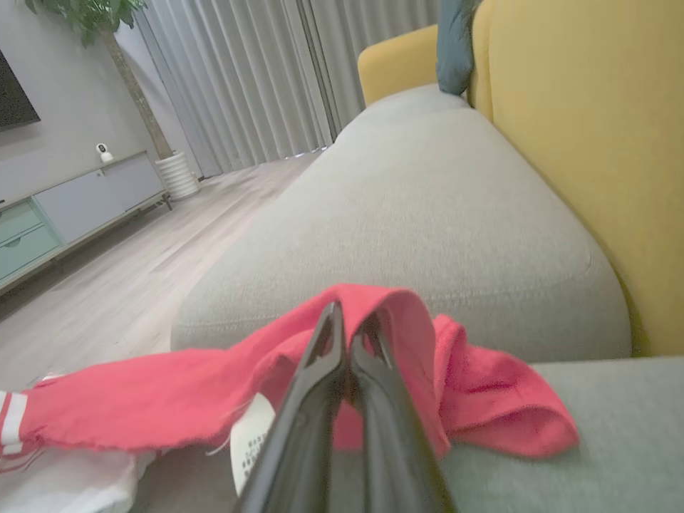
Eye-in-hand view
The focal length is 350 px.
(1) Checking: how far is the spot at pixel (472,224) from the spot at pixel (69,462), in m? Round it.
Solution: Approximately 0.43 metres.
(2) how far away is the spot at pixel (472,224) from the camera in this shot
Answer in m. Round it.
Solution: About 0.42 metres from the camera.
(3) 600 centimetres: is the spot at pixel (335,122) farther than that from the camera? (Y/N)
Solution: N.
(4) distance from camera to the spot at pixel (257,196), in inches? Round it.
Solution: 100 inches or so.
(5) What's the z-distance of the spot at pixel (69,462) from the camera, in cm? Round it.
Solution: Close to 22 centimetres.
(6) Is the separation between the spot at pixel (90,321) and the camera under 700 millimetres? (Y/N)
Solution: N.
